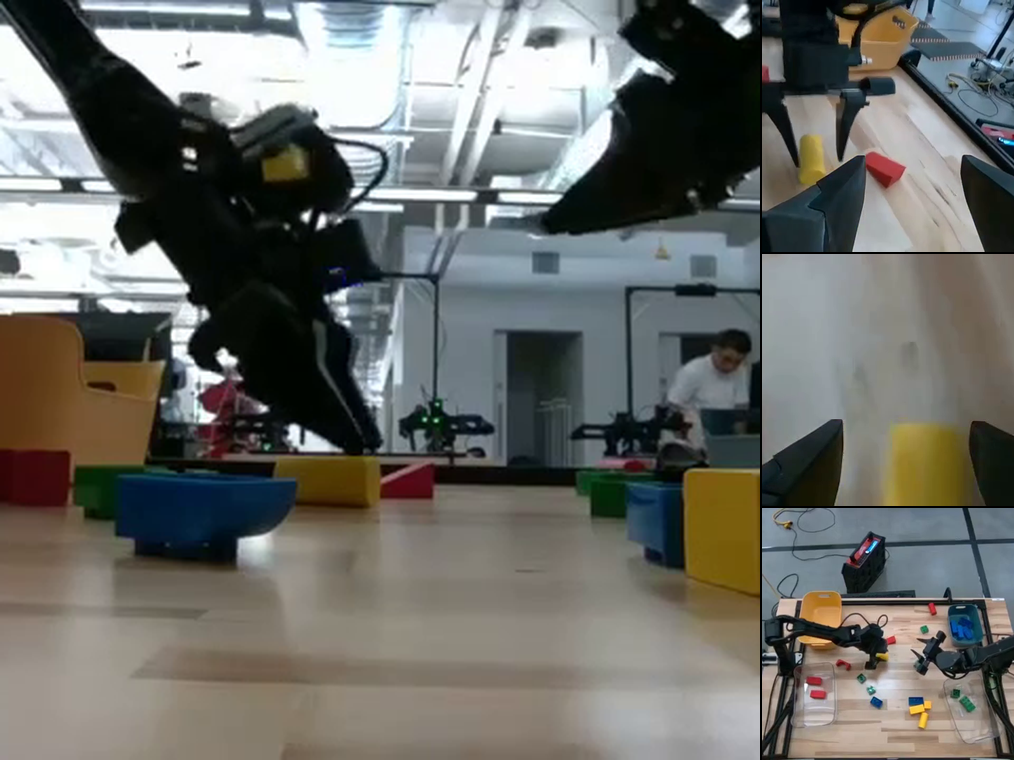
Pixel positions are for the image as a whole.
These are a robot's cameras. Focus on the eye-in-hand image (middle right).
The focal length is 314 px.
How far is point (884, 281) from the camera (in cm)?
17.3
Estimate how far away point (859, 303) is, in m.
0.169
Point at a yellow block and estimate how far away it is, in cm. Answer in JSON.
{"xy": [923, 483], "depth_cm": 11.1}
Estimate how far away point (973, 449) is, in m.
0.101
